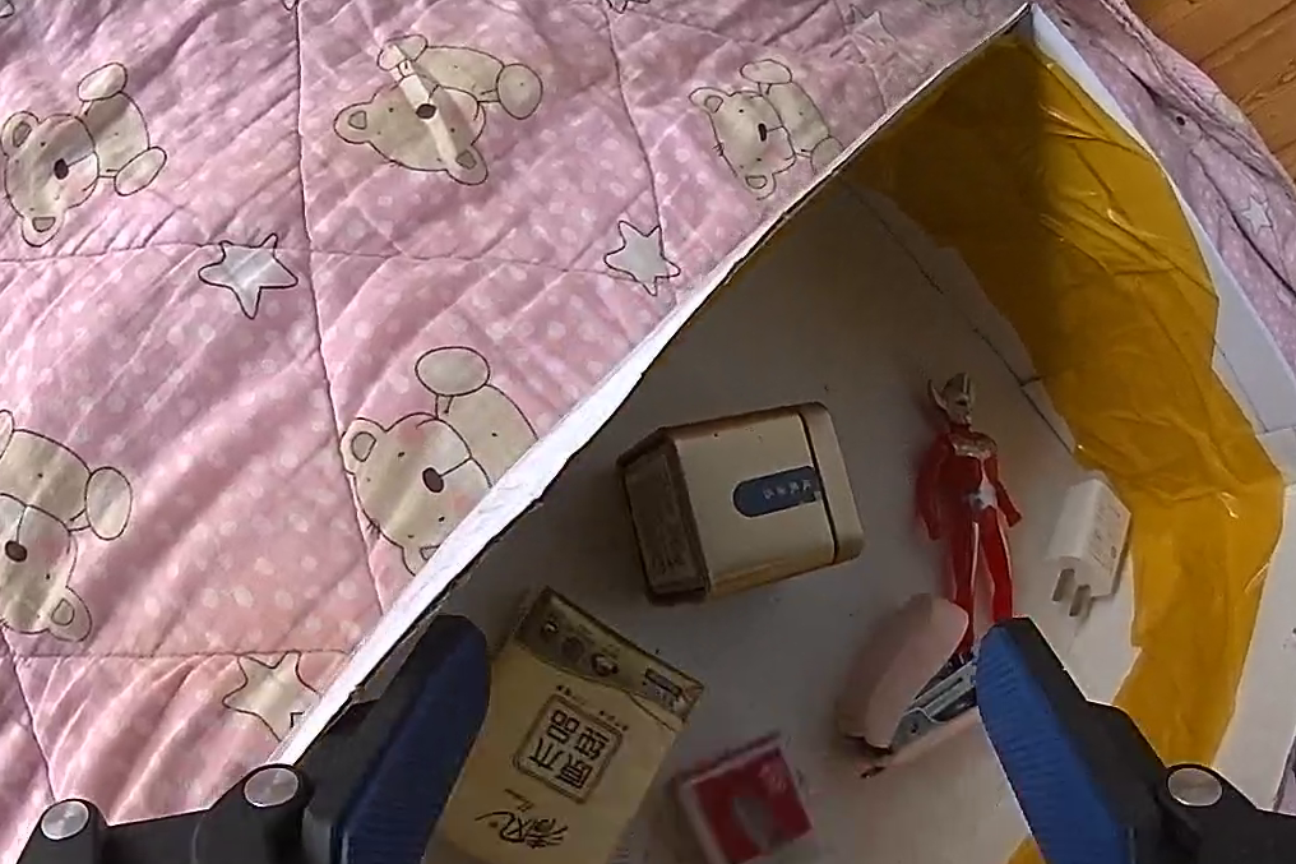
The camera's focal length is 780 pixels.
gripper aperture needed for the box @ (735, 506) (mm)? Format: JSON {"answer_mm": 62}
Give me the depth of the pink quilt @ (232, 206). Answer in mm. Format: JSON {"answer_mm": 198}
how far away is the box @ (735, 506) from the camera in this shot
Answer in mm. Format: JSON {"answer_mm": 205}
